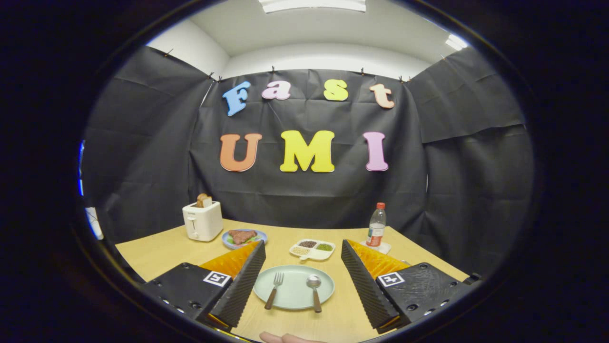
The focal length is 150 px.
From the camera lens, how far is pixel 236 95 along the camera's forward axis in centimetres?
102.6

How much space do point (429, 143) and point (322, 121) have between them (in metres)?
0.87

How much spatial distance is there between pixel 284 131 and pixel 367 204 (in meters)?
0.81

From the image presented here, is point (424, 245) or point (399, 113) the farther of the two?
point (399, 113)

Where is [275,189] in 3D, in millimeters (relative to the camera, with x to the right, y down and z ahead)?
(-216, 105, 987)

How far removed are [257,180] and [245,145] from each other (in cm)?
30.0

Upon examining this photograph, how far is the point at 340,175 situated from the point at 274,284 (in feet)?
2.75

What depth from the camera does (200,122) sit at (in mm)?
947

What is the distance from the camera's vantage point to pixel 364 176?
1.00 metres

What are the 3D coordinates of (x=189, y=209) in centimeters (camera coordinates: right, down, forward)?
(-47.1, 15.4, 45.3)

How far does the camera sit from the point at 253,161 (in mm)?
997

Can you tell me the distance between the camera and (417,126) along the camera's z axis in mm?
964

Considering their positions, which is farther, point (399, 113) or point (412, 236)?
point (399, 113)

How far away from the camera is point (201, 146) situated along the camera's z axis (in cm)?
94.5

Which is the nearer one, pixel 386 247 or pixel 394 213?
pixel 386 247

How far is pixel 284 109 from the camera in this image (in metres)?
1.03

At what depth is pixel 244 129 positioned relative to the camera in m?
1.01
